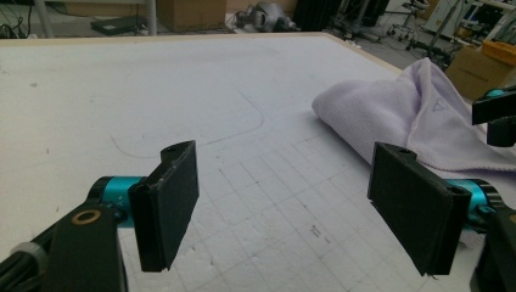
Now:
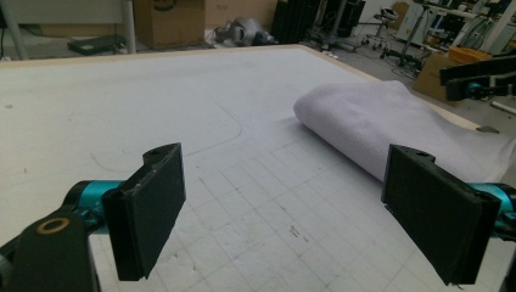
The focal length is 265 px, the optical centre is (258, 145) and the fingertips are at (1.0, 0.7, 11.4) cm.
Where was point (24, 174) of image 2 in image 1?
[46, 154]
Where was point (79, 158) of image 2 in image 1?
[100, 141]
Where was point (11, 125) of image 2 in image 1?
[35, 104]
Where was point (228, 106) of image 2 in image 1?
[249, 94]
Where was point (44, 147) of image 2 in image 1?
[66, 128]
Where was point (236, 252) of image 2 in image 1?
[255, 249]
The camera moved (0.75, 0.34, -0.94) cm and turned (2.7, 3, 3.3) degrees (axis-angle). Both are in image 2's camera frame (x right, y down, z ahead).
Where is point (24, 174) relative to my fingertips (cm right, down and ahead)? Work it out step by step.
Same point in image 1: (46, 154)
Lens distortion: small
Without the rotation = (46, 154) rotated by (-2.7, -3, -3.3) degrees = (23, 180)
Disparity in y = 180 - 174 = 6 px, too small to triangulate
Depth by eye ≈ 18.9 cm
Right of the camera = (x - centre x) × depth / focal length = (24 - 258) × 18.9 / 265 = -16.7 cm
Down from the camera = (y - centre y) × depth / focal length = (174 - 145) × 18.9 / 265 = 2.1 cm
From the fingertips = (right, down, depth) - fingertips = (-16.7, 2.1, 18.9) - (1.0, 0.7, 11.4) = (-17.7, 1.4, 7.5) cm
Between the fingers? no
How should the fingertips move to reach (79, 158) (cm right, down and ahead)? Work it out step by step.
Same point in image 1: (100, 141)
Lens distortion: small
Without the rotation = (100, 141) rotated by (-2.7, -3, -3.3) degrees = (81, 163)
Disparity in y = 163 - 158 = 5 px, too small to triangulate
Depth by eye ≈ 21.0 cm
Right of the camera = (x - centre x) × depth / focal length = (79 - 258) × 21.0 / 265 = -14.2 cm
Down from the camera = (y - centre y) × depth / focal length = (158 - 145) × 21.0 / 265 = 1.0 cm
From the fingertips = (right, down, depth) - fingertips = (-14.2, 1.0, 21.0) - (1.0, 0.7, 11.4) = (-15.2, 0.3, 9.6) cm
Between the fingers? no
